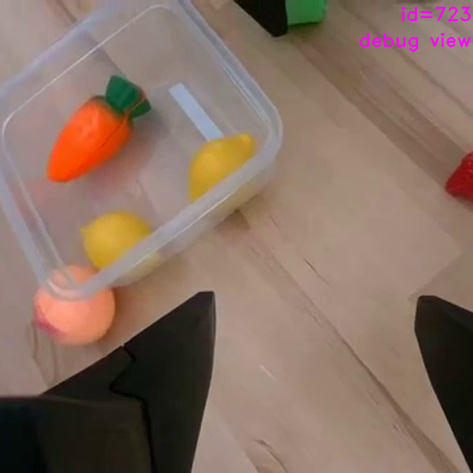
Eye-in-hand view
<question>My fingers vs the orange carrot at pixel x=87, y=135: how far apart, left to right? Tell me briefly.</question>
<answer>14.2 cm to the left or so.</answer>
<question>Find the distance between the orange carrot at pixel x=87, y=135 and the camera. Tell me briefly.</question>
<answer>It's about 30.1 cm away.</answer>
